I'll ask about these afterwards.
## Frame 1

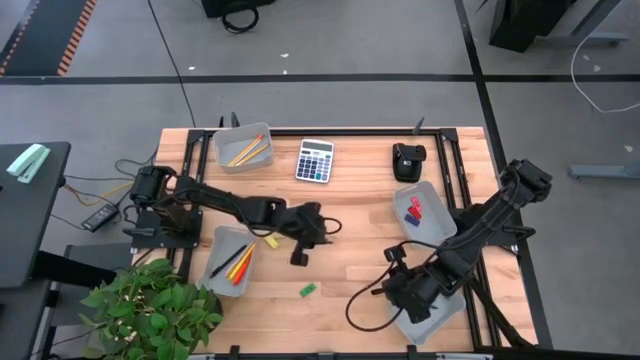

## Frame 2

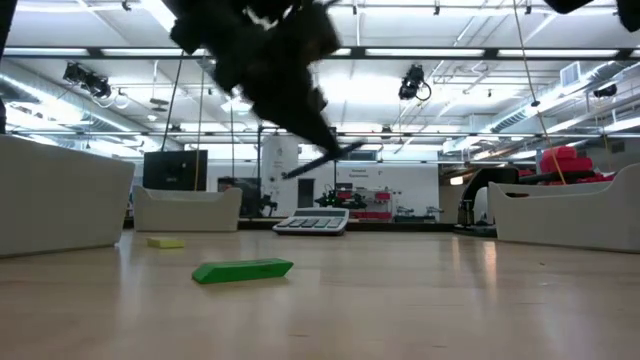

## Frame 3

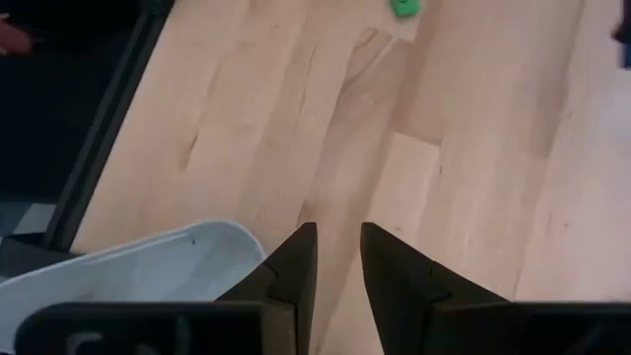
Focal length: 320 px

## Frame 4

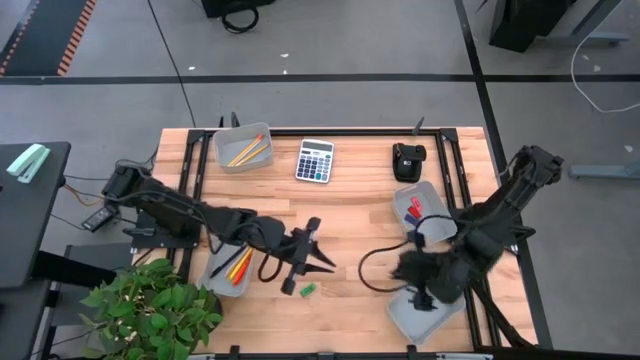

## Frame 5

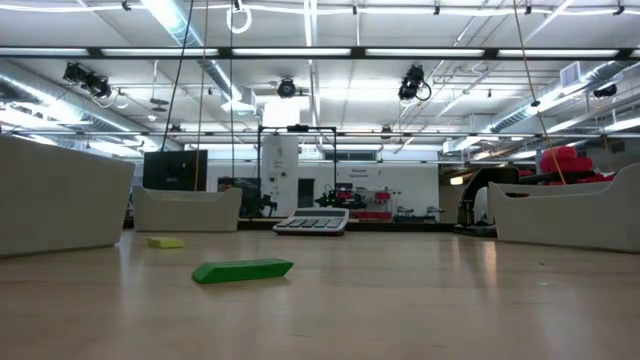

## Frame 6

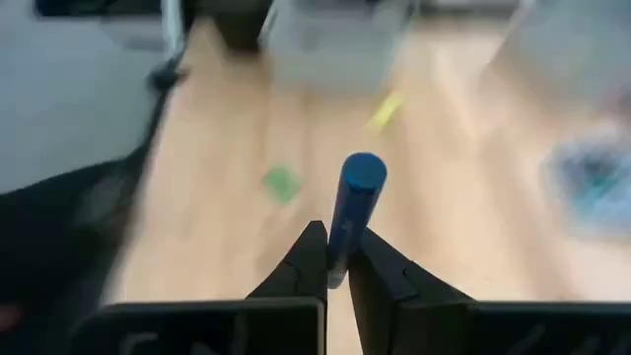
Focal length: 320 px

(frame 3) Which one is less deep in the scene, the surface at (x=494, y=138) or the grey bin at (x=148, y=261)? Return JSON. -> {"estimate": "grey bin at (x=148, y=261)"}
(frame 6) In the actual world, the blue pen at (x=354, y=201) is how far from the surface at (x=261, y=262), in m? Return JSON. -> {"estimate_m": 0.297}
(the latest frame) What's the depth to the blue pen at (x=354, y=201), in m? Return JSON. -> {"estimate_m": 0.066}
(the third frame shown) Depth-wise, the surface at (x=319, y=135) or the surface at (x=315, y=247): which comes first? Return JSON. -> {"estimate": "surface at (x=315, y=247)"}
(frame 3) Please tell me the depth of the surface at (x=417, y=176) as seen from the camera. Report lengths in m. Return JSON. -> {"estimate_m": 0.256}
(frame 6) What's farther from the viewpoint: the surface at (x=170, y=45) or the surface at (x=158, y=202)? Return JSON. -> {"estimate": "surface at (x=170, y=45)"}
